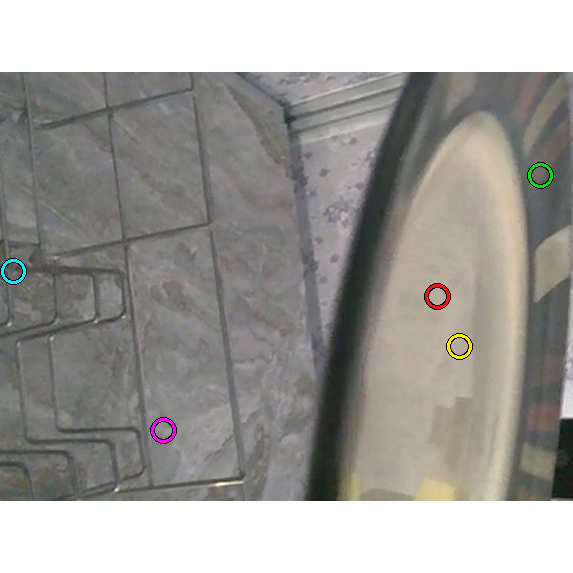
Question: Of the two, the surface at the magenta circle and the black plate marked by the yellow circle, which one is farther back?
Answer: The surface at the magenta circle.

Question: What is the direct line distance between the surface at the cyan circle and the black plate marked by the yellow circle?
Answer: 11 inches.

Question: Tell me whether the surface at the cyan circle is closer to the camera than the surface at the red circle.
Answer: No.

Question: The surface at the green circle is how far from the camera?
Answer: 8 inches.

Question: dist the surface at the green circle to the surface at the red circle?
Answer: 3 inches.

